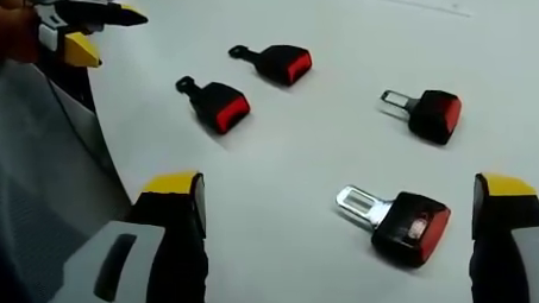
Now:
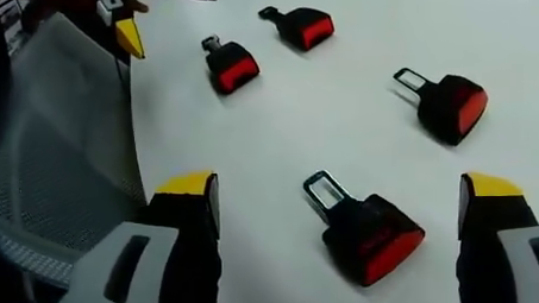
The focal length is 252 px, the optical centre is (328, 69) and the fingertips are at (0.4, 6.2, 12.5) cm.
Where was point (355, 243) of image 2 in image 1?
[397, 235]
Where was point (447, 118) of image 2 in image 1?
[437, 124]
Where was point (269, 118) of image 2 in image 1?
[275, 150]
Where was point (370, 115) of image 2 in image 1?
[368, 134]
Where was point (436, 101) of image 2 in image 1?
[422, 113]
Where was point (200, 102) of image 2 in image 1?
[196, 144]
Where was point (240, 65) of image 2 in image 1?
[233, 105]
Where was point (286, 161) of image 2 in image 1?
[306, 184]
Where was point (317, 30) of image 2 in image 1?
[298, 65]
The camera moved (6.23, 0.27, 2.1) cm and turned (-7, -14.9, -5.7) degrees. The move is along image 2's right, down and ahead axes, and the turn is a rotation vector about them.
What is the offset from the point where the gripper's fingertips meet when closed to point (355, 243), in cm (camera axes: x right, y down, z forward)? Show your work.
In image 1: (397, 235)
Lens distortion: too large to triangulate
Estimated depth: about 11.7 cm
Right of the camera: about 1.5 cm
Down from the camera: about 9.9 cm
Offset = (right, down, depth) - fingertips = (1.5, 9.9, 11.7) - (0.4, 6.2, 12.5) = (1.1, 3.7, -0.8) cm
Between the fingers? no
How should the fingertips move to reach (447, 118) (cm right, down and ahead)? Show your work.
In image 1: (437, 124)
Lens distortion: noticeable, but triangulation still works here
Without the rotation = (437, 124) rotated by (7, 14.9, 5.7) degrees = (517, 114)
Disparity in x = 517 - 447 = 70 px
Pixels from centre = 517 - 328 = 189 px
Depth = (focal length * move right - pixels from centre * move ahead) / disparity = (252 * 6.23 - 189 * 2.1) / 70 = (1569.96 - 396.9) / 70 = 1173.06 / 70 = 16.8 cm
Right of the camera: about 8.8 cm
Down from the camera: about 3.6 cm
Offset = (right, down, depth) - fingertips = (8.8, 3.6, 16.8) - (0.4, 6.2, 12.5) = (8.4, -2.6, 4.3) cm
Between the fingers? no
